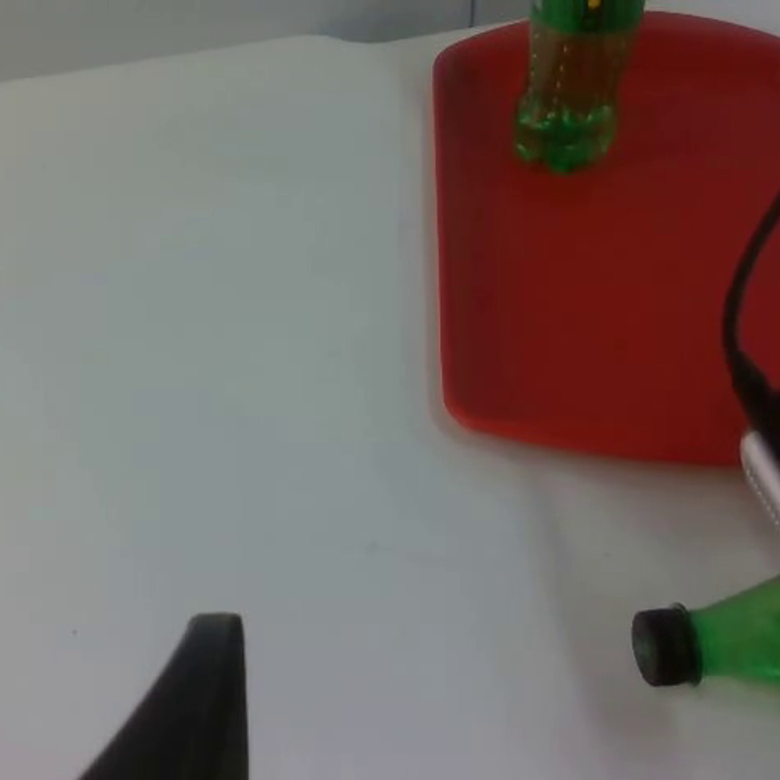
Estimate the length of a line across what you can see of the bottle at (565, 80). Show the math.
Actual span ≈ 5.0 cm
Endpoints: (529, 75), (616, 88)
Apparent span = √((616 - 529)² + (88 - 75)²) = 88 px
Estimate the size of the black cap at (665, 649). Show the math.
Actual span ≈ 3.0 cm
Endpoints: (659, 610), (672, 685)
Apparent span = √((672 - 659)² + (685 - 610)²) = 76 px
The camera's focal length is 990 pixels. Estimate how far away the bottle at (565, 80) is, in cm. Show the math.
Distance from the camera = focal length · actual span / apparent span = 990 · 5.0 / 88 = 56.2 cm
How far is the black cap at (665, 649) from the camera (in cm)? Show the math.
Distance from the camera = focal length · actual span / apparent span = 990 · 3.0 / 76 = 39.1 cm
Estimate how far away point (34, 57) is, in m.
0.711
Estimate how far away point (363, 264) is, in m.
0.581
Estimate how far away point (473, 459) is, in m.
0.488
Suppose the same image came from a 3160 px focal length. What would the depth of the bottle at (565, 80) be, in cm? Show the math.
Distance from the camera = focal length · actual span / apparent span = 3160 · 5.0 / 88 = 179.5 cm
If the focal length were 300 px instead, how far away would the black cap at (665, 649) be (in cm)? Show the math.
Distance from the camera = focal length · actual span / apparent span = 300 · 3.0 / 76 = 11.8 cm
